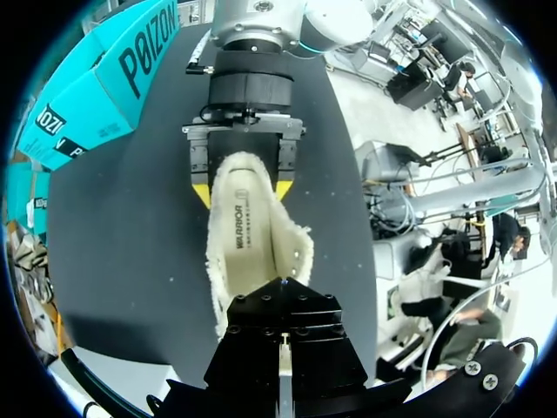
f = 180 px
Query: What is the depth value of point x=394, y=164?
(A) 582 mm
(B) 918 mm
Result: B
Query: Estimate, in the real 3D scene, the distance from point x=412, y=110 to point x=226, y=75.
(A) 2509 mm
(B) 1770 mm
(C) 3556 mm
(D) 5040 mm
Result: A
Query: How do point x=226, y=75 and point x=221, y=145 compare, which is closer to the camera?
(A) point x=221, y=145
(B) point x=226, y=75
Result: B
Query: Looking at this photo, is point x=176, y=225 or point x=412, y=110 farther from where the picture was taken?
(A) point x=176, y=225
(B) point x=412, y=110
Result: B
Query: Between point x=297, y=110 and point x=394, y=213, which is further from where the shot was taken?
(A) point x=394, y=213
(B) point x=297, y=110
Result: A
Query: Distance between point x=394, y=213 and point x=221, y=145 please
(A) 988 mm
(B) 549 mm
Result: A
